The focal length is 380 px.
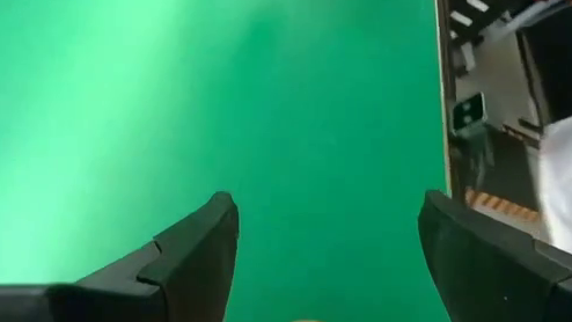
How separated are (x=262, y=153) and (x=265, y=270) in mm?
95

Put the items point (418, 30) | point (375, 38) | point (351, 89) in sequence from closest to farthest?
point (351, 89)
point (375, 38)
point (418, 30)

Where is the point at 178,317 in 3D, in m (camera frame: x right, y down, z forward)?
(-0.018, 0.027, 0.065)

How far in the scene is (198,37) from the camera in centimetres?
33.6

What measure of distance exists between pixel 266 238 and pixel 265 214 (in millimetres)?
18

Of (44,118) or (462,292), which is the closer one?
(462,292)

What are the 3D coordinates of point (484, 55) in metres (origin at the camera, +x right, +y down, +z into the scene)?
(1.302, -0.695, 2.394)

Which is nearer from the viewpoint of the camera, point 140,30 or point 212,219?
point 212,219

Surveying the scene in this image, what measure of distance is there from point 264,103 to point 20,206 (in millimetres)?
195

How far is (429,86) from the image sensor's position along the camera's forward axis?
1.481ft

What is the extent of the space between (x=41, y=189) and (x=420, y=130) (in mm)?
355

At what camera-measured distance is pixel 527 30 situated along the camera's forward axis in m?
2.776

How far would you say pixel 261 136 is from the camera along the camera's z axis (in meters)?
0.323

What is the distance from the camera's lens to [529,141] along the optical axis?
7.250 ft

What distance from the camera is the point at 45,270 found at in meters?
0.225

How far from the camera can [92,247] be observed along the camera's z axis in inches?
9.42

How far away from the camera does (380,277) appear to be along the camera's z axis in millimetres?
318

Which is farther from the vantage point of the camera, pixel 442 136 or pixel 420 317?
pixel 442 136

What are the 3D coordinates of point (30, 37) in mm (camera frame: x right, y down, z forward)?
(-188, -91, 273)

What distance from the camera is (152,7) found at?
32.7 centimetres

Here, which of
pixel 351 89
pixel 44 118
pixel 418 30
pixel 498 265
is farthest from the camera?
pixel 418 30

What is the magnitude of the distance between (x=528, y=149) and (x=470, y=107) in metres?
2.144

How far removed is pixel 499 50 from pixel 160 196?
2832mm
